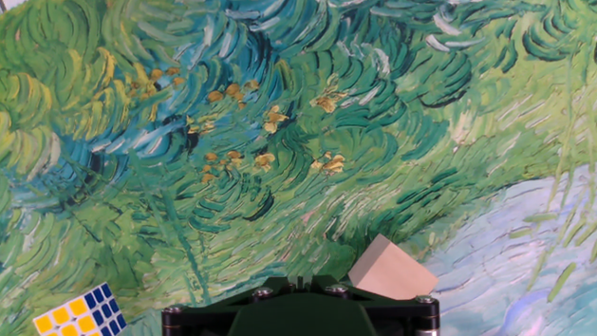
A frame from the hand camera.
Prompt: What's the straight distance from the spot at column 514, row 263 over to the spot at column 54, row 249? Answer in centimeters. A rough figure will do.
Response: 51 centimeters

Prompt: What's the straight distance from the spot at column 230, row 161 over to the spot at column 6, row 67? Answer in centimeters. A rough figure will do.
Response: 26 centimeters

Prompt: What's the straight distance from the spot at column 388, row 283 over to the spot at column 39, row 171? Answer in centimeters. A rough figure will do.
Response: 39 centimeters

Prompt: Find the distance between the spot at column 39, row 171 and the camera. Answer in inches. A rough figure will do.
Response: 19 inches

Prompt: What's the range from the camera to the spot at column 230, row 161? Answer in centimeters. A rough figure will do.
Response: 48 centimeters

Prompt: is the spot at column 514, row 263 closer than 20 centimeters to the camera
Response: no

